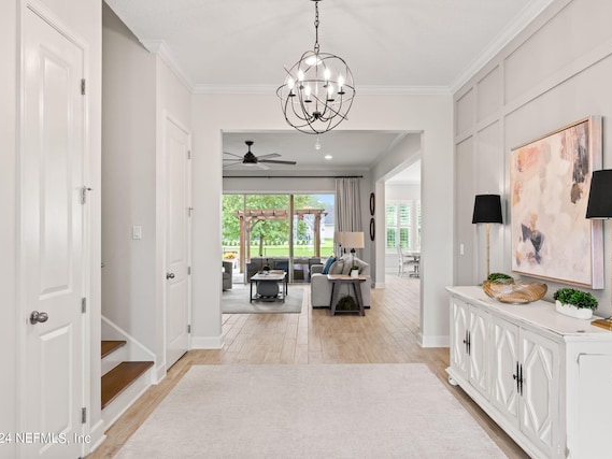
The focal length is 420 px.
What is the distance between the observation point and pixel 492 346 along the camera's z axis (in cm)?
270

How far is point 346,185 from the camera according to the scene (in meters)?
10.5

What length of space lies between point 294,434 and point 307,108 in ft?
11.0

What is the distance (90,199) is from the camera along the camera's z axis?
2.51m

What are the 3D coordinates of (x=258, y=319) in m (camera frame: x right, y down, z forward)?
(-0.70, 1.34, 6.22)

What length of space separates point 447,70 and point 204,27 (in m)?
2.38

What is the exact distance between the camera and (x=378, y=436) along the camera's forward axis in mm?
2626

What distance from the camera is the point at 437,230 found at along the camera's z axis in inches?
185

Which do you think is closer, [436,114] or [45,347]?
[45,347]

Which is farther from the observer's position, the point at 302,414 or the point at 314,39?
the point at 314,39

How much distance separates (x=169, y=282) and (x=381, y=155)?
19.9 ft

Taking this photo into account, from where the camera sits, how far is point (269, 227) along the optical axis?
11200mm

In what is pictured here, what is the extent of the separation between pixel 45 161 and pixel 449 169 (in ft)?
12.8

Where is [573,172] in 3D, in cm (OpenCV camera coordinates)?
(159, -34, 243)

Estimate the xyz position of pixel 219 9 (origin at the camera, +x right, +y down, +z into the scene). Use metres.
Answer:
(-0.63, -1.61, 3.06)

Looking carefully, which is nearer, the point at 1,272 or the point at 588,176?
the point at 1,272

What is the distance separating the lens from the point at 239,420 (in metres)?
2.89

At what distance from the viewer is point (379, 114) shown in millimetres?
4715

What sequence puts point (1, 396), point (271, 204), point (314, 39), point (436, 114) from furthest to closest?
point (271, 204)
point (436, 114)
point (314, 39)
point (1, 396)

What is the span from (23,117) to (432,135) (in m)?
3.95

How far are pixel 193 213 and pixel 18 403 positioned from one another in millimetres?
2962

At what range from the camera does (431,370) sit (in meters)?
3.89

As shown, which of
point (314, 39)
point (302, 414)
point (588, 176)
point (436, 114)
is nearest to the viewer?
point (588, 176)
